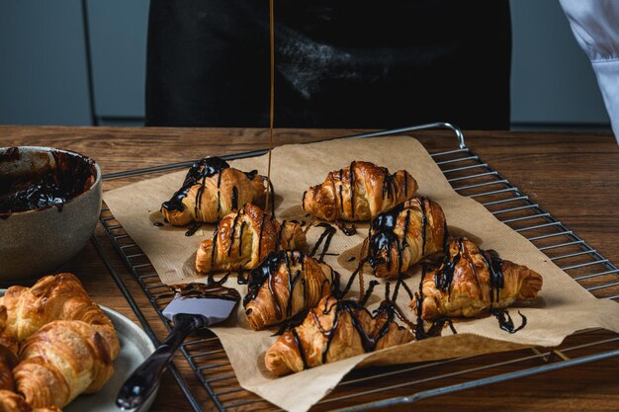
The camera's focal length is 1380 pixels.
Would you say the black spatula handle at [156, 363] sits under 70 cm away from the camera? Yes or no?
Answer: No
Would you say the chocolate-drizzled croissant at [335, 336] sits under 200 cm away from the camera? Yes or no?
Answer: Yes
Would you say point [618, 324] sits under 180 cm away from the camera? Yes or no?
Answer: Yes
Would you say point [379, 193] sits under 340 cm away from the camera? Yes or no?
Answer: Yes
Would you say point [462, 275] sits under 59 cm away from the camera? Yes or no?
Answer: No
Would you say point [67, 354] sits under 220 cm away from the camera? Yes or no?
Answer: Yes
